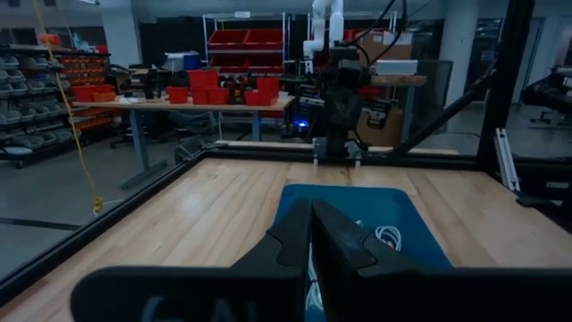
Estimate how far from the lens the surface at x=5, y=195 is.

2722 millimeters

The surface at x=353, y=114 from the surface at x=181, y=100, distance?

2295 millimeters

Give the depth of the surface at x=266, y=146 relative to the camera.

903 millimeters

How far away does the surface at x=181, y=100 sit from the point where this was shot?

2545 millimeters

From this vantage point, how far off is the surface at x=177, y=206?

554 millimeters

